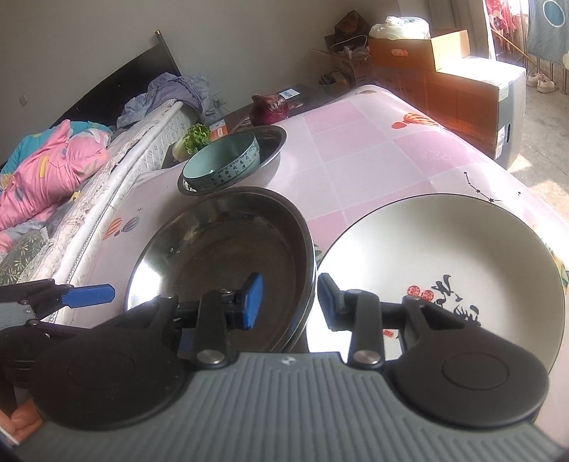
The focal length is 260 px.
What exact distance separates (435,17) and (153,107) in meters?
1.650

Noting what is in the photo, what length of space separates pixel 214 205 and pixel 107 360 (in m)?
0.198

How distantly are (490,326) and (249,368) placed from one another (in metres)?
0.178

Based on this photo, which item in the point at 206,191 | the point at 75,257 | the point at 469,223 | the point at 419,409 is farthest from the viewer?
the point at 75,257

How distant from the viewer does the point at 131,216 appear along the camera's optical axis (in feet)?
1.507

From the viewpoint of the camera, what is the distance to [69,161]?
68.5cm

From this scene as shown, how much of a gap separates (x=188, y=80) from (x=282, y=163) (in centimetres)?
141.7

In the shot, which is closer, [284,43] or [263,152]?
[263,152]

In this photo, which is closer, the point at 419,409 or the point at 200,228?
the point at 419,409

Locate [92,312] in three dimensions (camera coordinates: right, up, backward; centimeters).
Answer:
(-28.3, -13.7, -29.1)

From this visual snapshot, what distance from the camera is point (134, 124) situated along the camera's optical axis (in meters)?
1.197

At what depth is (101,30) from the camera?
121.1 cm

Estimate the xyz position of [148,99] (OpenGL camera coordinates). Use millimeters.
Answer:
(-851, 728, -1355)

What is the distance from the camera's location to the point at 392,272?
7.72 inches

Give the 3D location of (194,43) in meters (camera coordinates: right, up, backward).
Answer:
(-0.638, 1.196, -1.460)

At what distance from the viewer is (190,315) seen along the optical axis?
0.279 feet

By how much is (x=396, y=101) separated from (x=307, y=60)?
147.8 centimetres

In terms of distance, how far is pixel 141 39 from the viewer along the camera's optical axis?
4.432 feet

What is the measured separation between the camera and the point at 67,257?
1.410ft

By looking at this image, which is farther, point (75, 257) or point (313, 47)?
point (313, 47)

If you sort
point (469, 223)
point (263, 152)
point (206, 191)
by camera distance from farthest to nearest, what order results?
1. point (263, 152)
2. point (206, 191)
3. point (469, 223)

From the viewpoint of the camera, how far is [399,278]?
0.624 ft

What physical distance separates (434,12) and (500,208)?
1.501 metres
